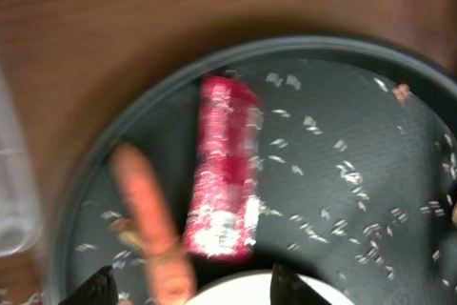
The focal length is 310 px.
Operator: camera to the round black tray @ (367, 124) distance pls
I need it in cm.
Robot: Roughly 22.5 cm from the viewpoint.
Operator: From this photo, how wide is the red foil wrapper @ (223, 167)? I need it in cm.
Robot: Approximately 4.0 cm.
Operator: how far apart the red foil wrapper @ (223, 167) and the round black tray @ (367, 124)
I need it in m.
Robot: About 0.113 m.
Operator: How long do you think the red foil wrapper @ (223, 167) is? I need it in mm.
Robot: close to 123 mm
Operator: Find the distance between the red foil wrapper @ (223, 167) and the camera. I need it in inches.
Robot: Roughly 8.3 in.
